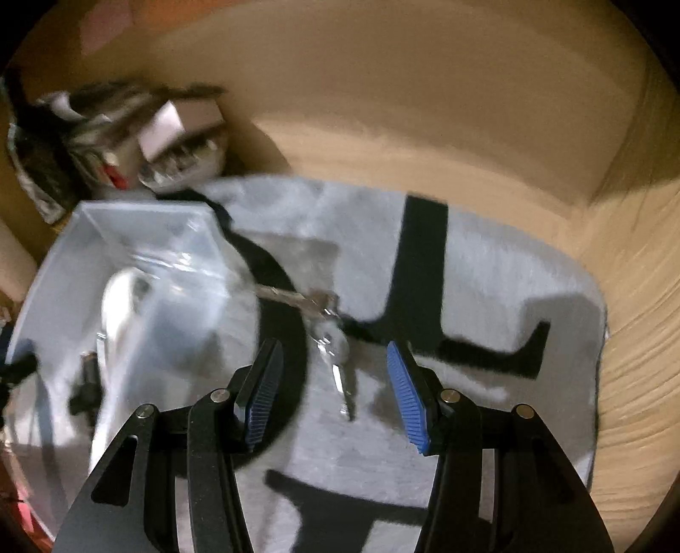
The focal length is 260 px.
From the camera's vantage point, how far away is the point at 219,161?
24.5 cm

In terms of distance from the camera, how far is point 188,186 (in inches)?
9.07

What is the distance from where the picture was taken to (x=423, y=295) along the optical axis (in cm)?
18.8

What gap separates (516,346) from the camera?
16.3cm

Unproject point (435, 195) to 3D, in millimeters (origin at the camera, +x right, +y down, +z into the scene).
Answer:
(116, -97, 270)

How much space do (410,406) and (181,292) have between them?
189mm

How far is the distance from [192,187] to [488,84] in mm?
304

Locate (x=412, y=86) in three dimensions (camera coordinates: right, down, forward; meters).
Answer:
(0.070, -0.175, 0.179)

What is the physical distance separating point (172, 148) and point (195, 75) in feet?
0.318

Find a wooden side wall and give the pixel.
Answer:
(629, 255)

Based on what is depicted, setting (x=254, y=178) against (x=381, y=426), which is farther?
(x=254, y=178)

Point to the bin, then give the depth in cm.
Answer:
(140, 238), 17.3 cm

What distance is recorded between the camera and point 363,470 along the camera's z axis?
12.7 cm

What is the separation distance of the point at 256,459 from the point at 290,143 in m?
0.297

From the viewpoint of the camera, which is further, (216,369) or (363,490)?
(216,369)

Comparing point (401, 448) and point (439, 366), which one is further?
point (439, 366)

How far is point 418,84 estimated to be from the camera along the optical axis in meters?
0.175

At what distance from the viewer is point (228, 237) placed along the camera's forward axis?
216 millimetres

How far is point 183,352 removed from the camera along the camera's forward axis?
6.45 inches
